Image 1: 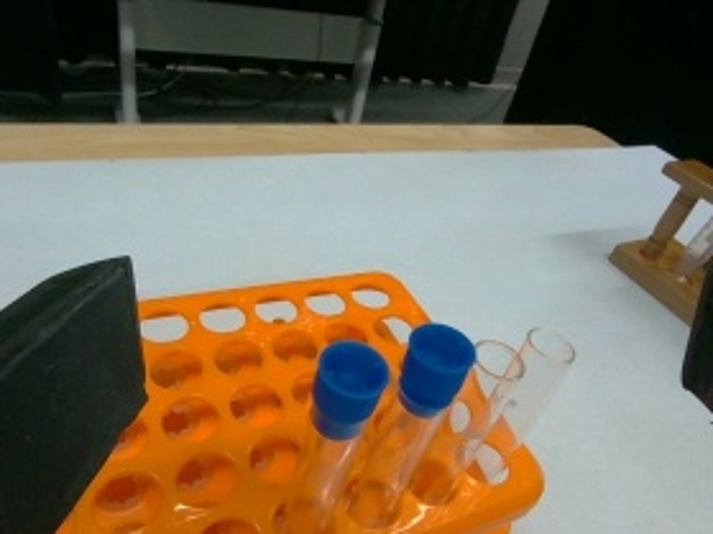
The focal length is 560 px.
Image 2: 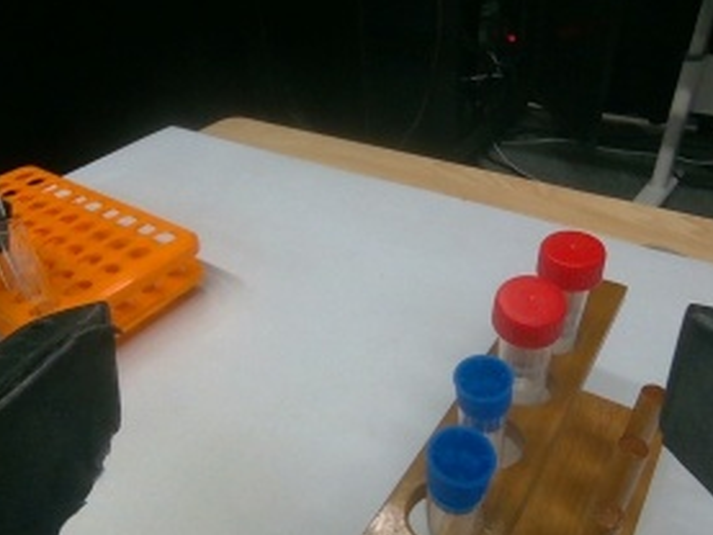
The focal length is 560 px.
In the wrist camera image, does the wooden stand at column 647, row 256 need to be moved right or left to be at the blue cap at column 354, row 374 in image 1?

left

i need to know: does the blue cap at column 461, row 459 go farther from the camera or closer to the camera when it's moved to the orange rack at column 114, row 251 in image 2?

farther

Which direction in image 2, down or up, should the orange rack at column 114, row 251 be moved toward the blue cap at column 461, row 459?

down

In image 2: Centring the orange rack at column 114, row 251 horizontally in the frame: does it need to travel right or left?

right

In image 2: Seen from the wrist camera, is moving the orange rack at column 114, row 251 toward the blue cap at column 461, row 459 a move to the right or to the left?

right

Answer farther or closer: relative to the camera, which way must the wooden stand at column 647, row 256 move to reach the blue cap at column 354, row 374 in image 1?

closer

